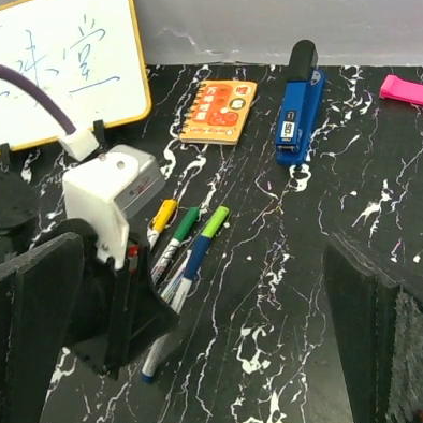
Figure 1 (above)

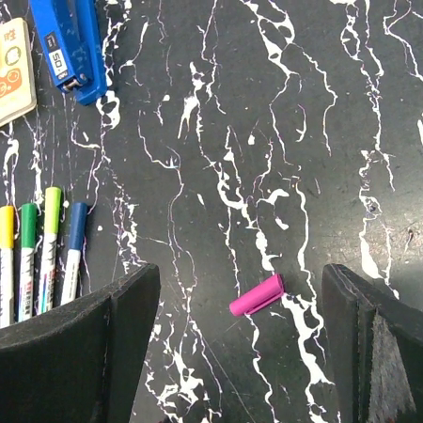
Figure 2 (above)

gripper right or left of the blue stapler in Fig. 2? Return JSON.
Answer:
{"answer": "right"}
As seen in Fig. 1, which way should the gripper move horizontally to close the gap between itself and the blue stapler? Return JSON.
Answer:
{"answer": "right"}
